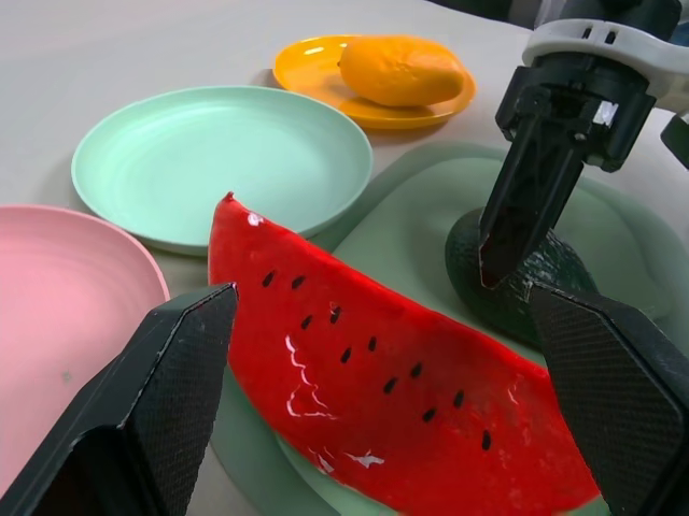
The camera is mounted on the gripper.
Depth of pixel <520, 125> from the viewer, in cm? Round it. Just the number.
18

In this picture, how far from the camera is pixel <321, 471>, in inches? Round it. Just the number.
6

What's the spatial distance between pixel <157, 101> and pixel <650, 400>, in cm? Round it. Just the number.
35

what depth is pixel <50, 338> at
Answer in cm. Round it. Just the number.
19

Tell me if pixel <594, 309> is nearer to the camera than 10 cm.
yes

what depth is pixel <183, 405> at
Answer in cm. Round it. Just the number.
7

